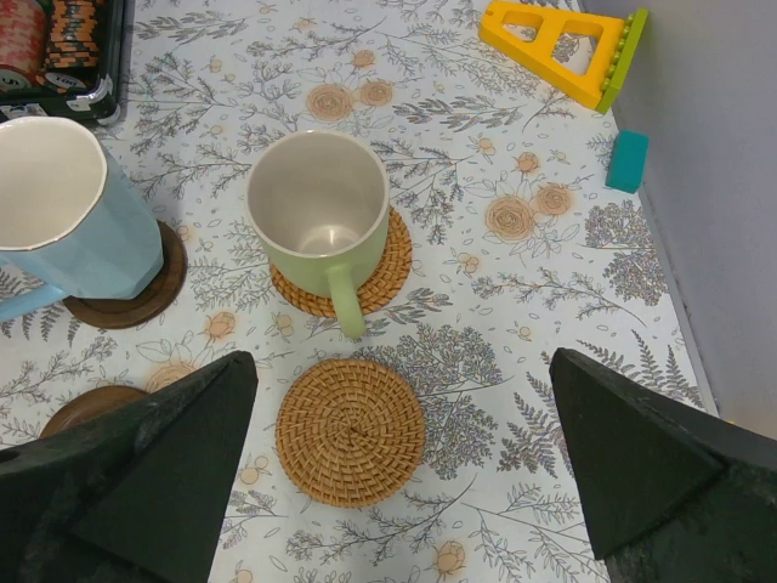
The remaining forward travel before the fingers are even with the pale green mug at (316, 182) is 18.9 centimeters.
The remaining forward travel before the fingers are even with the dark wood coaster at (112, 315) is 14.5 centimeters.
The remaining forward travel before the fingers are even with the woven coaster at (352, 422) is 8.0 centimeters.
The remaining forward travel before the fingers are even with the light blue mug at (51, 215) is 15.3 centimeters.
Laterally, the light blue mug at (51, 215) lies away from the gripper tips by 20.9 centimeters left.
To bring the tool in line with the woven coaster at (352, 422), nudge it left.
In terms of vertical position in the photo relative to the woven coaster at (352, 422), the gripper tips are further up.
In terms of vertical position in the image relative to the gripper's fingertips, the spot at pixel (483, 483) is further down.
